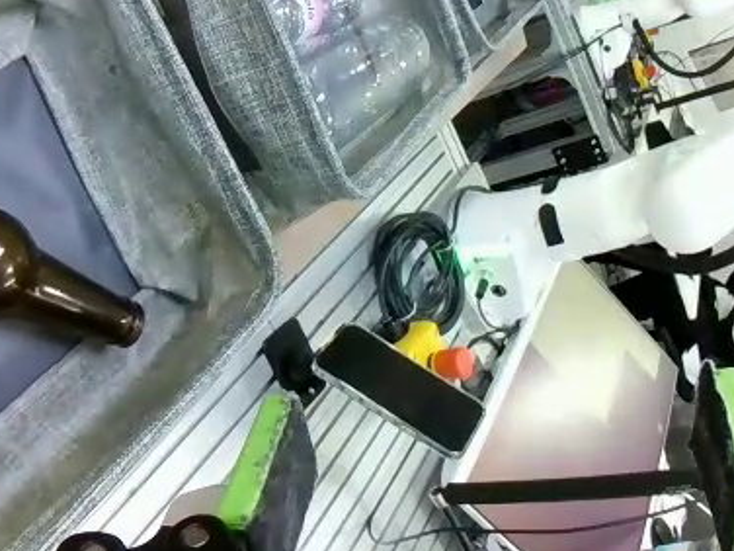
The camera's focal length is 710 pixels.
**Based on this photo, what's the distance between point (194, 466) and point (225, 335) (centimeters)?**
about 25.4 cm

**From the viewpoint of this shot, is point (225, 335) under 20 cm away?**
no

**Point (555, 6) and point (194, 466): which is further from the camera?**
point (555, 6)

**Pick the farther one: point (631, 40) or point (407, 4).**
point (631, 40)

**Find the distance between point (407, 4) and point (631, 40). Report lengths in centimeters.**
about 151.6 cm

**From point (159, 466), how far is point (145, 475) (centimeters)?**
about 1.6 cm

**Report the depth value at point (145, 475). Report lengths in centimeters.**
about 54.7 cm

